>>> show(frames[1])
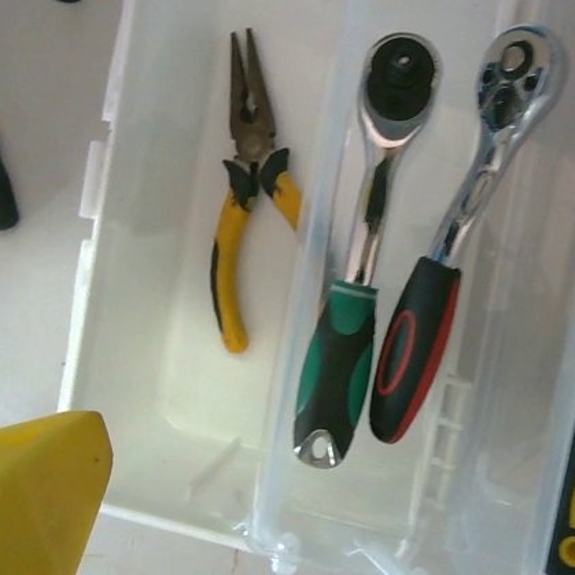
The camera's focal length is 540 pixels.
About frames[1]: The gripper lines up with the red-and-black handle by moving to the right.
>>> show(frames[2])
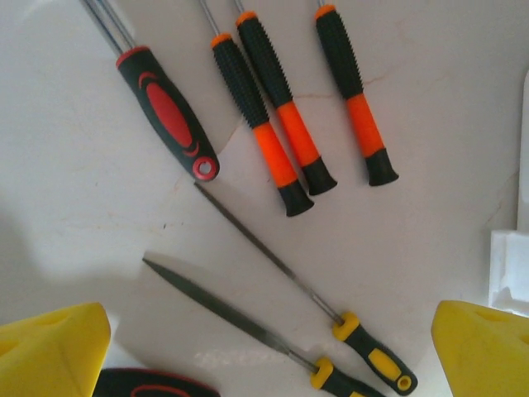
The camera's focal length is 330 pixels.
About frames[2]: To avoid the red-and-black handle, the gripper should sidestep right.
